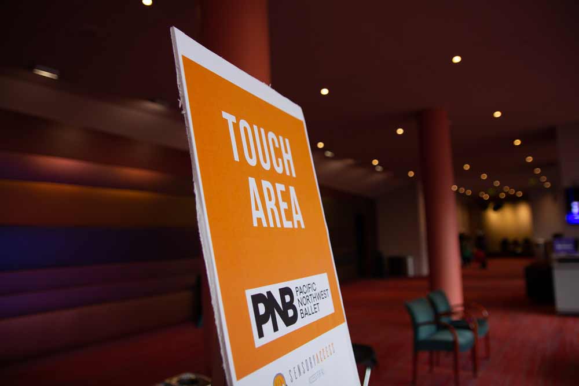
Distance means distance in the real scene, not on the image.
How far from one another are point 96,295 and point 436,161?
6.30m

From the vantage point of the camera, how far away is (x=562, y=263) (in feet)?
27.2

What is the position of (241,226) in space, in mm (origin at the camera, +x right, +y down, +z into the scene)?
(-138, 96, 1244)

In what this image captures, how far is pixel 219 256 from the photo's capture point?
113cm

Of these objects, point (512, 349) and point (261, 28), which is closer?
point (261, 28)

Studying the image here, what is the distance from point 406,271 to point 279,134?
17.8m

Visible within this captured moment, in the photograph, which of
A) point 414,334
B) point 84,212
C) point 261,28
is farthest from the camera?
point 84,212

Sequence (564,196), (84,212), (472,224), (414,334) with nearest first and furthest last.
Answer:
(414,334) < (84,212) < (564,196) < (472,224)

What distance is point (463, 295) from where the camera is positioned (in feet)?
37.3

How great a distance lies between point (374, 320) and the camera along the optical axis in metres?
8.51

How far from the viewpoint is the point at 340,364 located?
1.64 meters

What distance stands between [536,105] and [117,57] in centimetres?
715

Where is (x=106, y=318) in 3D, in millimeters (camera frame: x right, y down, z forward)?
(-3090, 2119, 7371)

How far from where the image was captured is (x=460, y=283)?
7.57m

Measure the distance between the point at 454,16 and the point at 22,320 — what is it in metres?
6.82

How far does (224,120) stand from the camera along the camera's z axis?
1.30 m

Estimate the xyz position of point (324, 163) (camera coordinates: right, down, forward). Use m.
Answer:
(1.09, -0.92, 13.59)

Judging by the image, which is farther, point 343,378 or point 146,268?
point 146,268

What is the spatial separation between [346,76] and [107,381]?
16.4ft

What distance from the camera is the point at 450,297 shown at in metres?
7.48

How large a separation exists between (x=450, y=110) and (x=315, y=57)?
3782 mm

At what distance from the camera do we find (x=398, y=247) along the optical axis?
62.3 ft

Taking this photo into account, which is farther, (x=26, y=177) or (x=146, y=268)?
(x=146, y=268)
